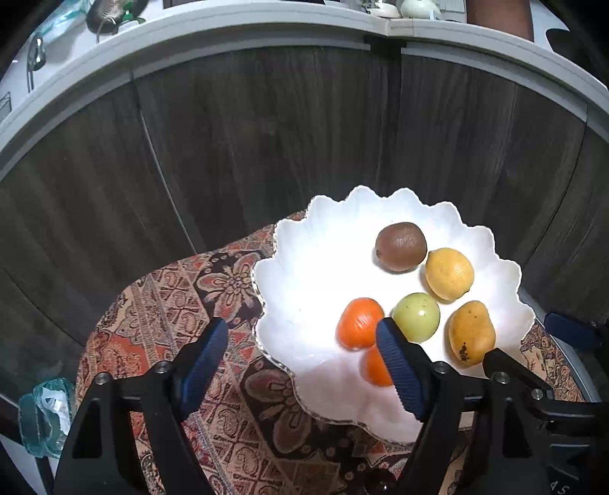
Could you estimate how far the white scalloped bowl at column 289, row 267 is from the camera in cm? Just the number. 23.3
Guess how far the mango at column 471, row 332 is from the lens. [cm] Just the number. 16.3
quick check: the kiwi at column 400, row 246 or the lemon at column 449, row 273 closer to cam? lemon
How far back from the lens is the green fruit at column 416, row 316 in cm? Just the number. 18.2
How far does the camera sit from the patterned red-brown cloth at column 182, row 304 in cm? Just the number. 25.6
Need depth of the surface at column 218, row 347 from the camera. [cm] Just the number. 9.6
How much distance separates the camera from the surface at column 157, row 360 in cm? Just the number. 20.4
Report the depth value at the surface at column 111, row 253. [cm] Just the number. 29.9
